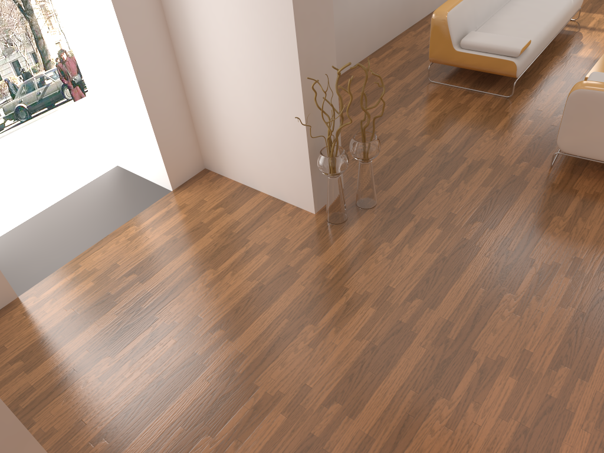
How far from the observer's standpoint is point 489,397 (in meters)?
2.49

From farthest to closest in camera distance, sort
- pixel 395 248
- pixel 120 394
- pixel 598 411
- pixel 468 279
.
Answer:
pixel 395 248 → pixel 468 279 → pixel 120 394 → pixel 598 411

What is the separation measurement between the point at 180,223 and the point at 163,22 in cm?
136

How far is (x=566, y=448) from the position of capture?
7.45 ft

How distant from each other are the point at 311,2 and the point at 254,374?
202 centimetres

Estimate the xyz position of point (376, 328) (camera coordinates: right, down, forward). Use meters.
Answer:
(0.40, 0.56, 2.86)

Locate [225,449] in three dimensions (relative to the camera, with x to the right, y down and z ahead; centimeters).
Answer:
(-35, 103, 242)

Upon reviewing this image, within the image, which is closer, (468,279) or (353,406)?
(353,406)

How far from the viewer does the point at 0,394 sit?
277 cm

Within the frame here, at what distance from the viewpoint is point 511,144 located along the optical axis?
4.06 meters

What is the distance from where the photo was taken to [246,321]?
298cm

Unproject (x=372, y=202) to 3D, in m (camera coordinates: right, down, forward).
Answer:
(0.49, -0.16, 3.61)

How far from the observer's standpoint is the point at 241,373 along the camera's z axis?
273cm

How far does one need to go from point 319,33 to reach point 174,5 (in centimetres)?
101

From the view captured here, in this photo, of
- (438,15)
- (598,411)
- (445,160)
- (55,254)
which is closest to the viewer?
(598,411)

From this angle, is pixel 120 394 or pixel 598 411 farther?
pixel 120 394

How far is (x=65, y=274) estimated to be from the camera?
3.44 m

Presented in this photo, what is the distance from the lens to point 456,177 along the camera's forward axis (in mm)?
3814

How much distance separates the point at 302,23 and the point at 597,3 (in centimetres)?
494

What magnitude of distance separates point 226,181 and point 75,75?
245 centimetres

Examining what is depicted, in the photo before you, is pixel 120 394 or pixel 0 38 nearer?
pixel 120 394

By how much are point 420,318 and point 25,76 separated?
170 inches

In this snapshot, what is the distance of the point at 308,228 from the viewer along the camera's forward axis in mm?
3547
